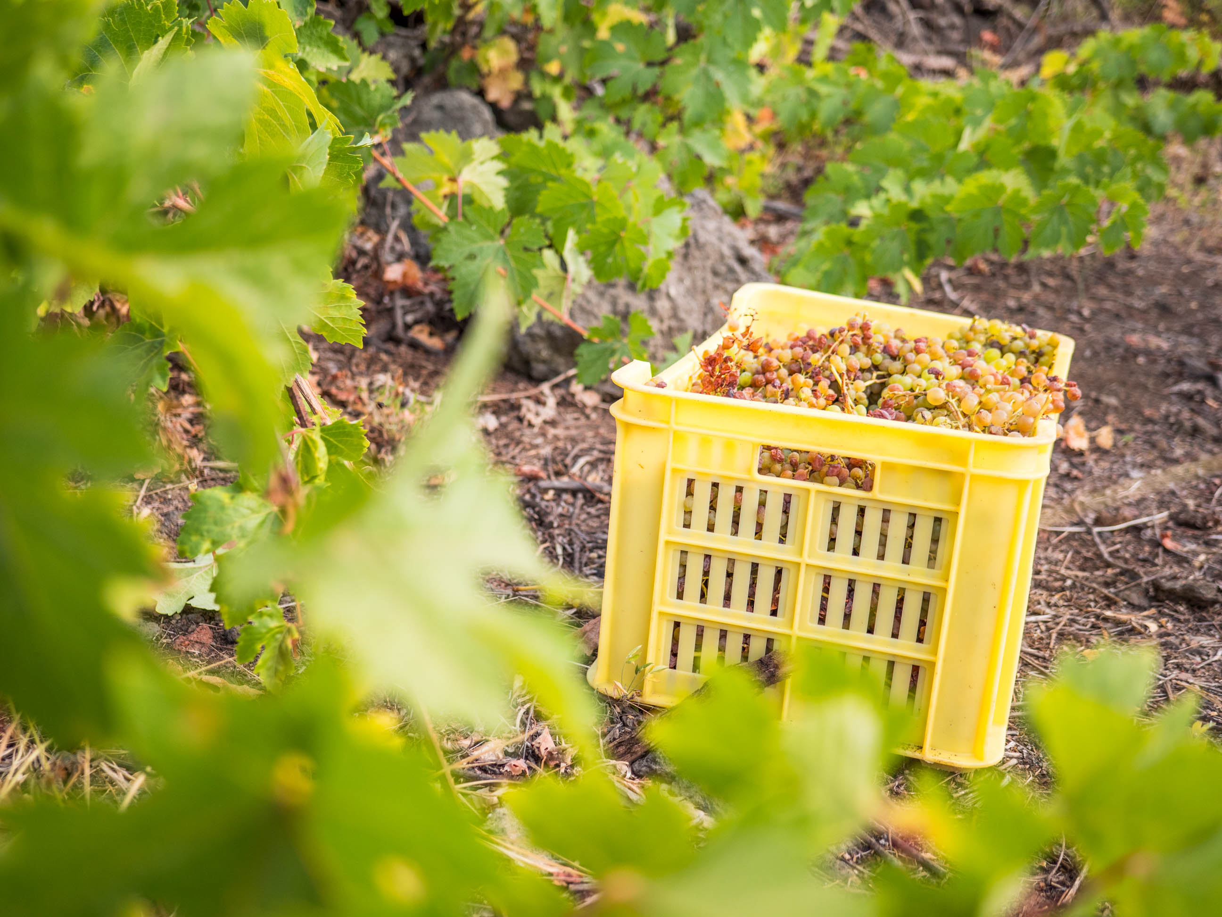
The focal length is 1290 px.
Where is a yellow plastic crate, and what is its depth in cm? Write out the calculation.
Pixel: (802, 548)
Edge pixels: (615, 478), (1025, 603)
Span in the image = sqrt((1025 - 615)**2 + (603 - 478)**2) = 429 px
True span ~ 31.3 cm
Depth = focal length * true span / span in the image = 1290 * 31.3 / 429 = 94.1 cm
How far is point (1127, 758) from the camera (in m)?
0.419
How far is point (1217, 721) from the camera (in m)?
1.041
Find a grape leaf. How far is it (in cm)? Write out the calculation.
Pixel: (424, 572)
Edge pixels: (446, 712), (494, 271)
Span in the image = sqrt((494 - 446)**2 + (712 - 271)**2) = 444 px
True span ~ 14.1 cm
Depth = focal length * true span / span in the image = 1290 * 14.1 / 444 = 41.0 cm
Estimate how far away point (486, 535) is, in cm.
41.7
